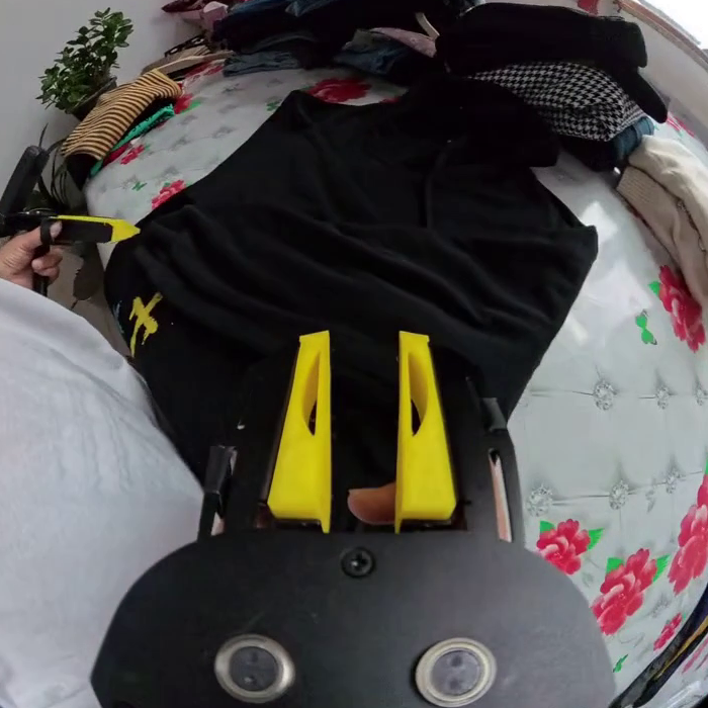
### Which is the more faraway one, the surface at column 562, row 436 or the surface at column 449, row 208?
I think the surface at column 449, row 208.

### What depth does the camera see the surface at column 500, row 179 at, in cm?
Looks like 32.1 cm.

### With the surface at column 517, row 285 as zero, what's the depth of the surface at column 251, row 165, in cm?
Just about 8.4 cm.

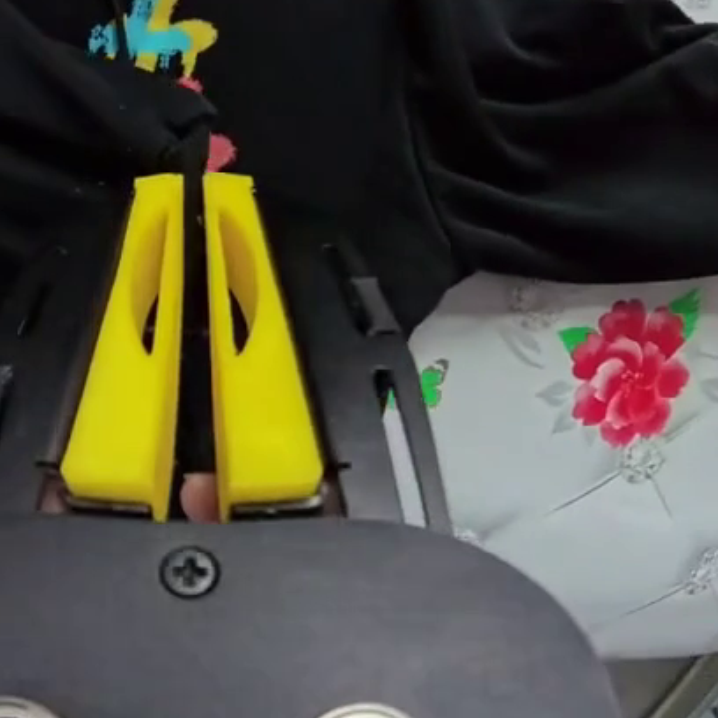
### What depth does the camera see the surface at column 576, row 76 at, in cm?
Looks like 23.4 cm.

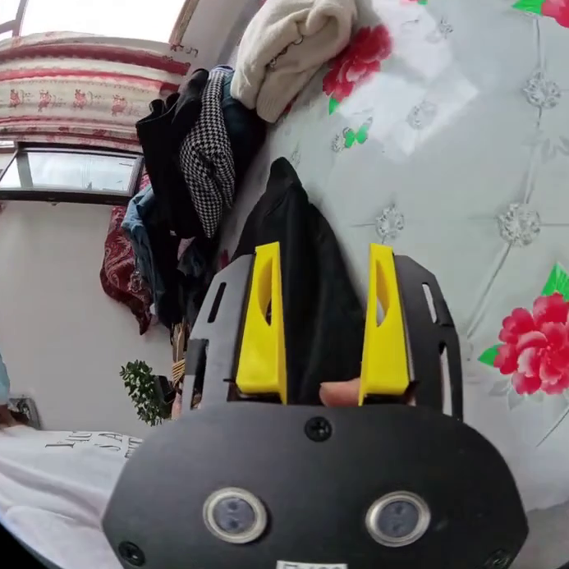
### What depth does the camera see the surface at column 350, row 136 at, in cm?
Looks like 25.8 cm.

